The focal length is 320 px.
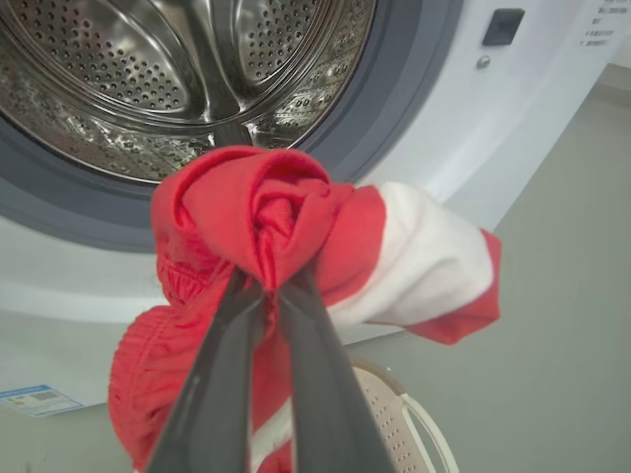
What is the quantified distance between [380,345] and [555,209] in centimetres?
60.9

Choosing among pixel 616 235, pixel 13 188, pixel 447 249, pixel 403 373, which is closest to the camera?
pixel 447 249

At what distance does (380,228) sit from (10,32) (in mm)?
626

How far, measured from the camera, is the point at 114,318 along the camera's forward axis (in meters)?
0.297

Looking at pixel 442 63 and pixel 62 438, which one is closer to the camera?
pixel 442 63

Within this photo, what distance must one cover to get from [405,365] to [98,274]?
1.579 ft

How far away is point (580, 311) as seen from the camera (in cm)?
65.6

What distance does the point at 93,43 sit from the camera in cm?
46.9

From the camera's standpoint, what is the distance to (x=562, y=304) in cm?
66.5

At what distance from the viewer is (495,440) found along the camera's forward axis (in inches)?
19.51

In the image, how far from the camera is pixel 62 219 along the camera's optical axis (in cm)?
22.2

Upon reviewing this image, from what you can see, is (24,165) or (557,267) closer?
(24,165)

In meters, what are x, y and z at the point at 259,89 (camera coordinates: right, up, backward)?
(-0.111, 0.292, -0.627)

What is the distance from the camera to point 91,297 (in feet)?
0.940

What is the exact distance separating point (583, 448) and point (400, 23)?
625 millimetres

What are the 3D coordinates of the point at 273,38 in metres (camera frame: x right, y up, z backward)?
(-0.078, 0.366, -0.579)

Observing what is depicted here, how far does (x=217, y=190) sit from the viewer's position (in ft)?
0.334

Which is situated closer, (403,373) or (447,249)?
(447,249)

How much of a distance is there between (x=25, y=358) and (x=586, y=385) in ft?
2.592

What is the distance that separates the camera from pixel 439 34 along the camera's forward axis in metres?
0.206

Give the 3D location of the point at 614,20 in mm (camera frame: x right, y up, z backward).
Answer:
(198, 143, -219)

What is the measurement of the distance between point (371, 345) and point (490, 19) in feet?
1.598

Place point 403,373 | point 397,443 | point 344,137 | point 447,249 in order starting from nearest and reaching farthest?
point 447,249 < point 344,137 < point 397,443 < point 403,373
